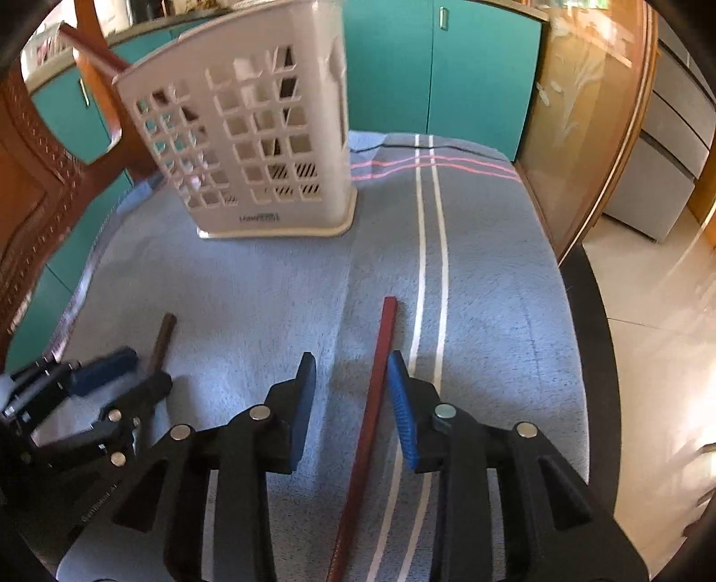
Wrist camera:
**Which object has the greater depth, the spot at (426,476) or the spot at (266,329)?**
The spot at (266,329).

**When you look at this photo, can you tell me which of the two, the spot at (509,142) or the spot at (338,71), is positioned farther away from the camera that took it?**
I'd go with the spot at (509,142).

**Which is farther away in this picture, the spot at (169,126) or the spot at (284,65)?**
The farther one is the spot at (169,126).

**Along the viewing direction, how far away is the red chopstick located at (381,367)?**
Roughly 5 inches.

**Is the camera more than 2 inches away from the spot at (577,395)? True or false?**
true

